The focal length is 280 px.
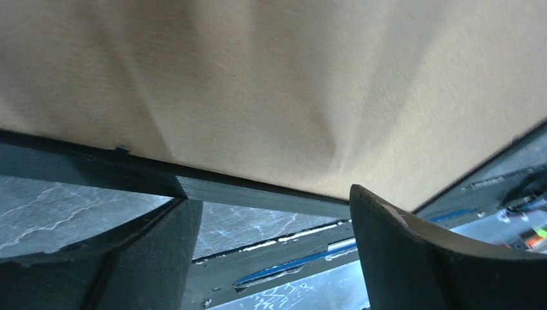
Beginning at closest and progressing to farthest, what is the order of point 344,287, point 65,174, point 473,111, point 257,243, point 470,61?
point 65,174 → point 470,61 → point 473,111 → point 257,243 → point 344,287

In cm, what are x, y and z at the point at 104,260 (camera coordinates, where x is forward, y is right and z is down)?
(6.4, -4.0, 2.4)

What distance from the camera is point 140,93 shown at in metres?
0.094

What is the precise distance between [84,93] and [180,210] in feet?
0.178

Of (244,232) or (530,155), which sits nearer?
(244,232)

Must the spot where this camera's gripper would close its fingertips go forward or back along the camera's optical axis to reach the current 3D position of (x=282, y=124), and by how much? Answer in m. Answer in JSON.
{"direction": "back", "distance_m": 0.021}

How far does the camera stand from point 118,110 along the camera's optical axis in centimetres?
9.6

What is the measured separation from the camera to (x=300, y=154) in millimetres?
149

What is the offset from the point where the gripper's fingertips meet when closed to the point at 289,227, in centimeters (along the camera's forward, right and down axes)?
(6.9, 1.1, 3.8)

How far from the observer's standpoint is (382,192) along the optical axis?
0.215m

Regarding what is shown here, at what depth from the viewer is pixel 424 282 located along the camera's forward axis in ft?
0.232

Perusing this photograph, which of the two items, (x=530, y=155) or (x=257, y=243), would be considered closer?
(x=257, y=243)

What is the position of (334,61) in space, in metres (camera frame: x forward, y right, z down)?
(0.109, 0.022, -0.037)

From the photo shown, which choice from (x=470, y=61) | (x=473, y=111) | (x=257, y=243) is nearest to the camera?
(x=470, y=61)

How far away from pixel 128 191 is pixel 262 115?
0.068 m

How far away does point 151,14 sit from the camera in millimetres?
77

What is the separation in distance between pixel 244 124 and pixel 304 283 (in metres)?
0.285

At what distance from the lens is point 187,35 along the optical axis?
8.5 cm

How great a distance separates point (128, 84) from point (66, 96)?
19mm

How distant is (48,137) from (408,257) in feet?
0.403

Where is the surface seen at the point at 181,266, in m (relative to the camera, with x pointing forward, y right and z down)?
(0.115, -0.040, 0.046)

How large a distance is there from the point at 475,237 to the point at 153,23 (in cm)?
58.3

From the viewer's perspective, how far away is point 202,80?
0.320ft

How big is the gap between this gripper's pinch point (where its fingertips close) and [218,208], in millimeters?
40

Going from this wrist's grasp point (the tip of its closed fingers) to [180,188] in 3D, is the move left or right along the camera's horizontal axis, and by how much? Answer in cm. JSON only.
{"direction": "left", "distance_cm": 4.4}

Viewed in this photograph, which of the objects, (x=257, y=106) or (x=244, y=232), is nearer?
(x=257, y=106)

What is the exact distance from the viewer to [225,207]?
16.8 centimetres
